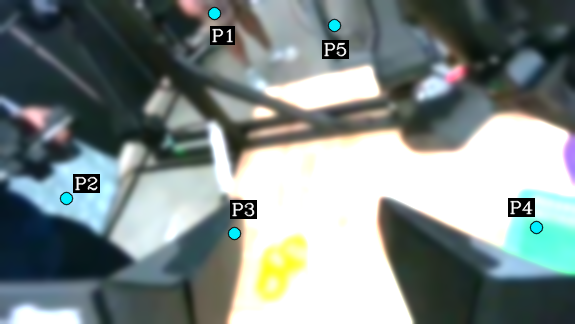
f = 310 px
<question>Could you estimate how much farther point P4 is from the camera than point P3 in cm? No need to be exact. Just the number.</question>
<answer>29</answer>
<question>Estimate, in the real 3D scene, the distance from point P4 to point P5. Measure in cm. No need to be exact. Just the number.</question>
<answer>153</answer>
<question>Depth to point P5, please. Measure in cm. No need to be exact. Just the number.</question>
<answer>167</answer>
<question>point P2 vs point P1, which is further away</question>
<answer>point P2</answer>
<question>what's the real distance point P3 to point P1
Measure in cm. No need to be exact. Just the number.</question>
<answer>180</answer>
